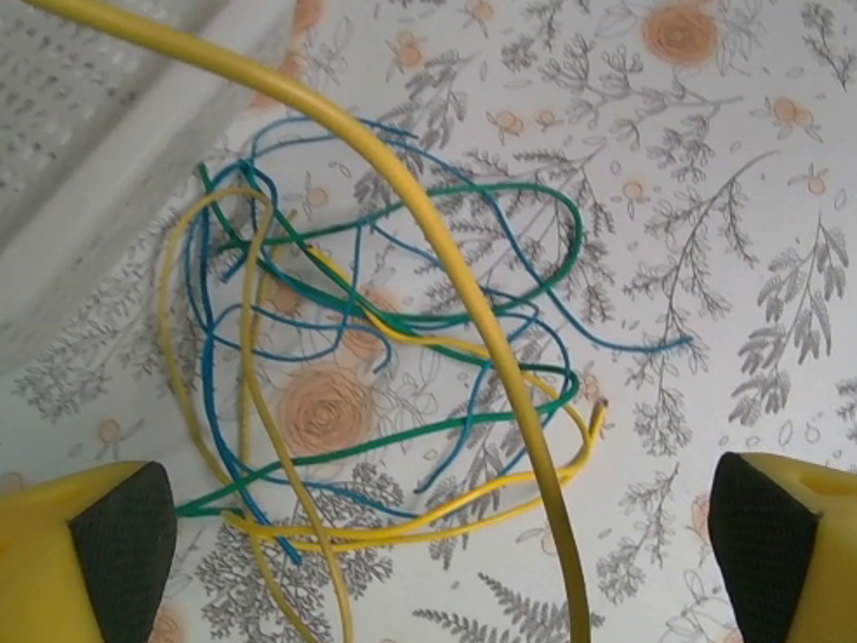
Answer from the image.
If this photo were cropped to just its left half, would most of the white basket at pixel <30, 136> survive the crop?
yes

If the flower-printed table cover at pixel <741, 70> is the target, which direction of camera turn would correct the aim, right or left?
right

